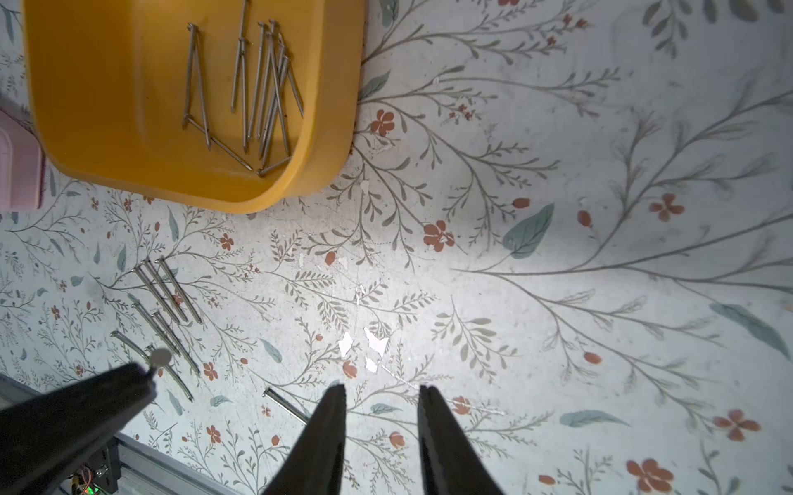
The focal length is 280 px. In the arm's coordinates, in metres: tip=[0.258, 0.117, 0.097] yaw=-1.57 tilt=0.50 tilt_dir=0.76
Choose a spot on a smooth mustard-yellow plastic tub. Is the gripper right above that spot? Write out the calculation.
Smooth mustard-yellow plastic tub: at (105, 50)
Where the gripper would land: (437, 309)
Gap right in the picture ≈ -0.265 m
Gap up in the picture ≈ 0.178 m
Picture right, in the arm's axes = (cos(yaw), sin(yaw)) = (cos(-1.57), sin(-1.57)) = (0.001, -1.000)
Picture up, in the arm's axes = (-sin(yaw), cos(yaw)) = (1.000, 0.001)
Move = gap right × picture right + gap up × picture up = -0.265 × (0.001, -1.000) + 0.178 × (1.000, 0.001) = (0.178, 0.265) m
New position = tip + move = (0.258, 0.117) + (0.178, 0.265) = (0.436, 0.382) m
Distance to move = √(0.178² + 0.265²) = 0.319 m
Lined up (within 0.02 m)? 0.319 ≥ 0.02, so no
